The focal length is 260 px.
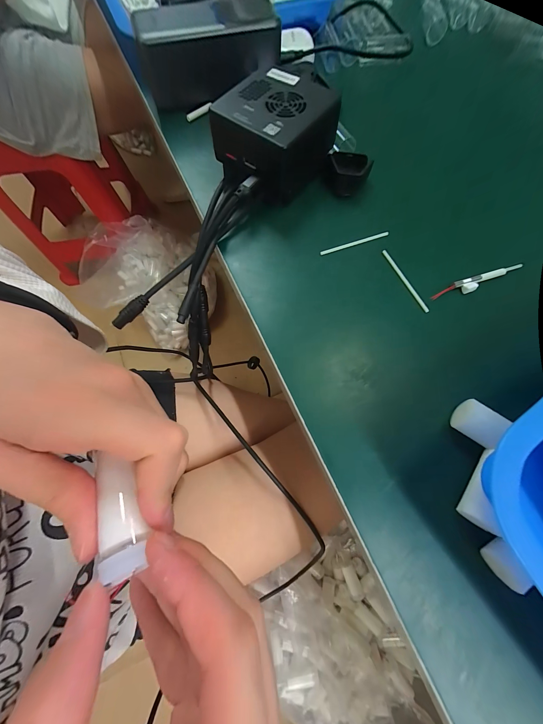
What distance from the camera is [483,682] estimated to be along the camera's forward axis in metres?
0.130

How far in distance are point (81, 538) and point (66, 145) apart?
34.48 inches

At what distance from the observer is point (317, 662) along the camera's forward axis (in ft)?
1.351

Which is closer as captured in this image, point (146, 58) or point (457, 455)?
point (457, 455)

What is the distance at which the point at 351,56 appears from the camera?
283 mm

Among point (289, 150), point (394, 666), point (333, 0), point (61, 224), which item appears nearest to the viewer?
point (289, 150)

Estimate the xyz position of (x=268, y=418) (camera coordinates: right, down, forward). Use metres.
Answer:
(-0.004, 0.079, 0.364)

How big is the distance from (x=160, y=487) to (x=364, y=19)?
1.843ft

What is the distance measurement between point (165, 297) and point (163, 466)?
841 millimetres

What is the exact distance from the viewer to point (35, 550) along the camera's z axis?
0.675 ft

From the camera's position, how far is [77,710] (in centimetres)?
6.8

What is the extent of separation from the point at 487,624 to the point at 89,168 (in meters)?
1.087

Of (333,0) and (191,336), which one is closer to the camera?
(191,336)

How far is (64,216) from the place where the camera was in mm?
1037

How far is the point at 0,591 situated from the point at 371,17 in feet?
2.167

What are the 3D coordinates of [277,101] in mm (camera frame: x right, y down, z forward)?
(5, -192, 190)

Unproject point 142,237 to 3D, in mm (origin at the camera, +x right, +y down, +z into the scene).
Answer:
(-425, -410, 853)

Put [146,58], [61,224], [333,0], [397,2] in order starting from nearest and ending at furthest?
[146,58] < [333,0] < [397,2] < [61,224]

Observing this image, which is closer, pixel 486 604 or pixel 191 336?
pixel 486 604

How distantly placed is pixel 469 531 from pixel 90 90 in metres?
0.937

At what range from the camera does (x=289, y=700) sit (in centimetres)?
39.2

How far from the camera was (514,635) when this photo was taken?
137 mm

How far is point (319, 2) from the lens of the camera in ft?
0.920
